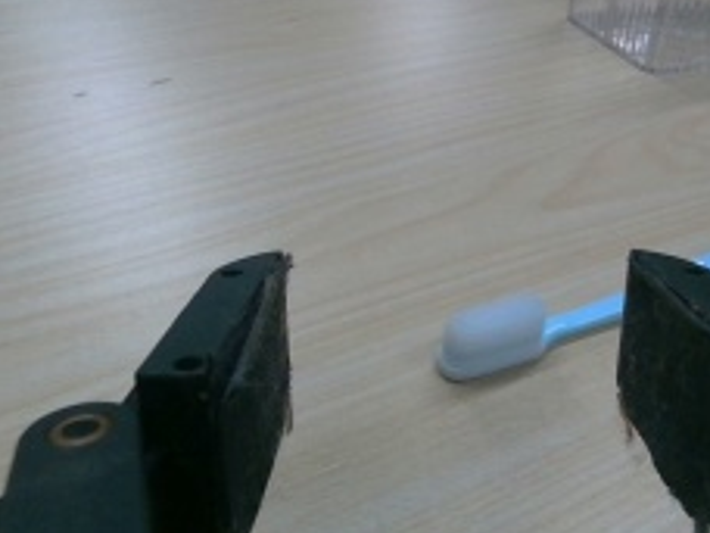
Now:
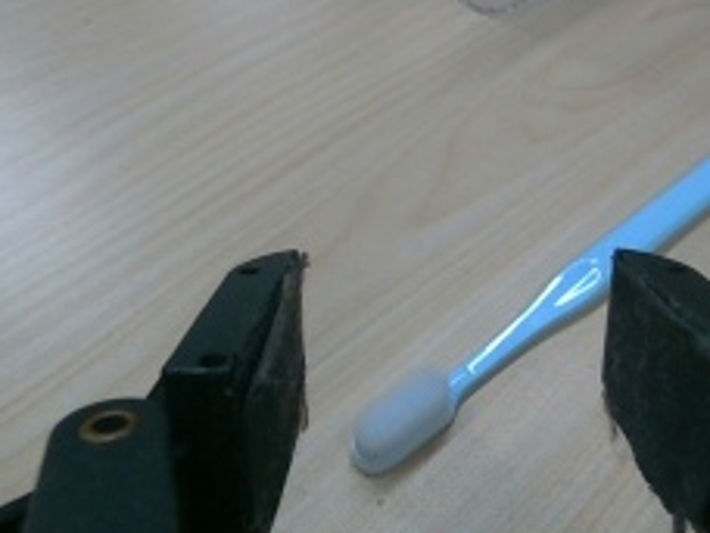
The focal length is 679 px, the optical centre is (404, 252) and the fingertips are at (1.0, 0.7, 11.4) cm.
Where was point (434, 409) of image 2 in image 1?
[527, 337]
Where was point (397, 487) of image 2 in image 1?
[475, 396]
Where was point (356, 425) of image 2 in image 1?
[449, 326]
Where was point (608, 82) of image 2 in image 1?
out of view
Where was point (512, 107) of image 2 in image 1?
[656, 142]
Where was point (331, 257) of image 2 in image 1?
[455, 214]
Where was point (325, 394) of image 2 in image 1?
[424, 312]
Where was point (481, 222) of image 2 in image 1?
[605, 219]
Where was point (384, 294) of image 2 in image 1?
[499, 251]
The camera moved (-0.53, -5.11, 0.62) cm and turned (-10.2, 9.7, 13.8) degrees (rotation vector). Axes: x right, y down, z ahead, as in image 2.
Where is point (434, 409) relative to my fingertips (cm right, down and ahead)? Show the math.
Same point in image 1: (527, 337)
Lens distortion: small
Without the rotation = (527, 337) rotated by (10.2, -9.7, -13.8) degrees = (413, 199)
Parallax in y = 199 - 409 = -210 px
Pixels from centre = 199 - 252 = -53 px
Depth = (focal length · move down - pixels from centre · move ahead) / parallax = (679 · (-5.11) - (-53) · 0.62) / (-210) = (-3469.69 - (-32.86)) / (-210) = -3436.83 / (-210) = 16.4 cm
Right of the camera = (x - centre x) · depth / focal length = (434 - 404) · 16.4 / 679 = 0.7 cm
Down from the camera = (y - centre y) · depth / focal length = (409 - 252) · 16.4 / 679 = 3.8 cm
From the fingertips = (right, down, depth) - fingertips = (0.7, 3.8, 16.4) - (1.0, 0.7, 11.4) = (-0.3, 3.1, 5.0) cm
Between the fingers? no
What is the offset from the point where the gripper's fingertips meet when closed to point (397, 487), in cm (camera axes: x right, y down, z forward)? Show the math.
Same point in image 1: (475, 396)
Lens distortion: small
Without the rotation = (475, 396) rotated by (10.2, -9.7, -13.8) degrees = (377, 267)
Parallax in y = 267 - 487 = -220 px
Pixels from centre = 267 - 252 = 15 px
Depth = (focal length · move down - pixels from centre · move ahead) / parallax = (679 · (-5.11) - 15 · 0.62) / (-220) = (-3469.69 - 9.3) / (-220) = -3478.99 / (-220) = 15.8 cm
Right of the camera = (x - centre x) · depth / focal length = (397 - 404) · 15.8 / 679 = -0.2 cm
Down from the camera = (y - centre y) · depth / focal length = (487 - 252) · 15.8 / 679 = 5.5 cm
From the fingertips = (right, down, depth) - fingertips = (-0.2, 5.5, 15.8) - (1.0, 0.7, 11.4) = (-1.2, 4.8, 4.4) cm
Between the fingers? no
